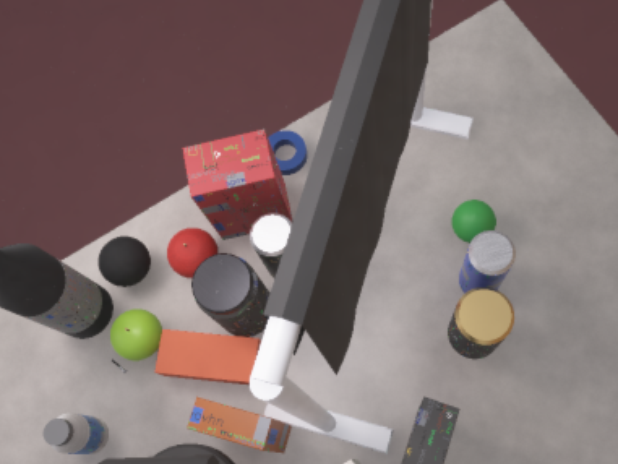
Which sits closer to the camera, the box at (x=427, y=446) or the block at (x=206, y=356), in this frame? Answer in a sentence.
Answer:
The box is closest.
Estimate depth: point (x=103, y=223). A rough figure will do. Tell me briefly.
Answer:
Depth: 192 cm.
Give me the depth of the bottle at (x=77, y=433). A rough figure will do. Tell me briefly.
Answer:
Roughly 86 cm.
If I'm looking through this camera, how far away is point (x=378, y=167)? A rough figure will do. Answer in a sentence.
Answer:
Its depth is about 62 cm.
